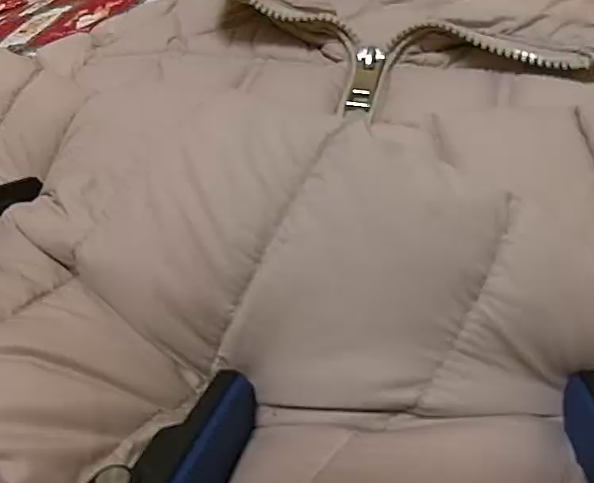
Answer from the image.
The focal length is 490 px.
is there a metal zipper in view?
Yes, there's a metal zipper near the top.

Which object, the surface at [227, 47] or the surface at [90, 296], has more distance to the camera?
the surface at [227, 47]

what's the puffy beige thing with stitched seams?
a quilted puffer jacket

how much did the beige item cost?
can't tell from the photo

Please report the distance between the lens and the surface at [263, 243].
about 12 cm

